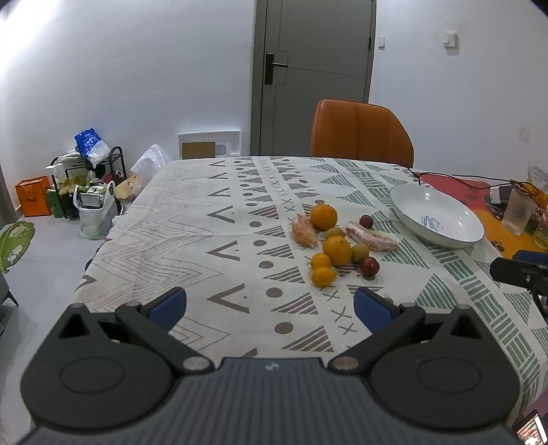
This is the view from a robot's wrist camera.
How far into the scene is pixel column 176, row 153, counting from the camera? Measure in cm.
172.6
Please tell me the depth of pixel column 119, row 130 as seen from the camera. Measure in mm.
1544
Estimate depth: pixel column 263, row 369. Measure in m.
0.057
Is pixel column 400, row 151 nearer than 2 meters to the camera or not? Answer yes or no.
yes
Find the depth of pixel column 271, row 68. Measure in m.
1.489
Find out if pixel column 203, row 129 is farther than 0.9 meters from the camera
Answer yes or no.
yes
